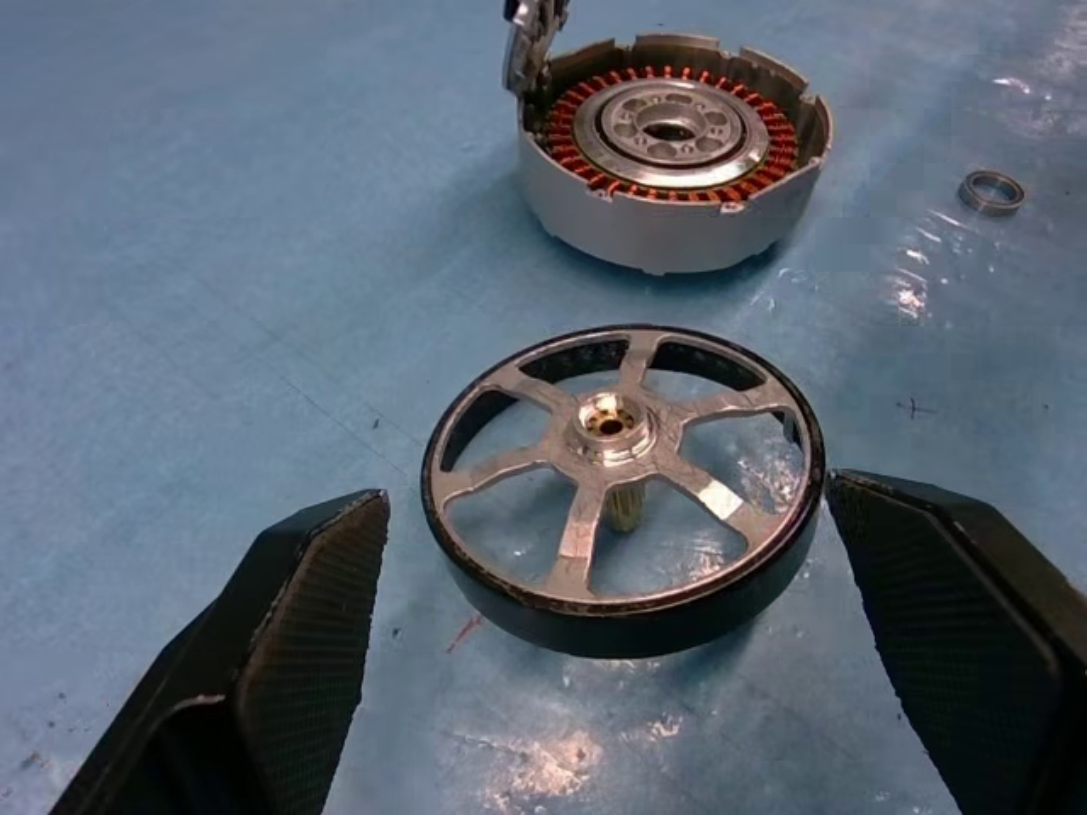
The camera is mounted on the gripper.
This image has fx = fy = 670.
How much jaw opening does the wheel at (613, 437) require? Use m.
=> 0.075 m
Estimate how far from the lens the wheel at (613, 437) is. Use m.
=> 0.128 m
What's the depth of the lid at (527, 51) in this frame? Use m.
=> 0.172 m
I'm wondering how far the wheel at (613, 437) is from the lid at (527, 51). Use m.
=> 0.109 m
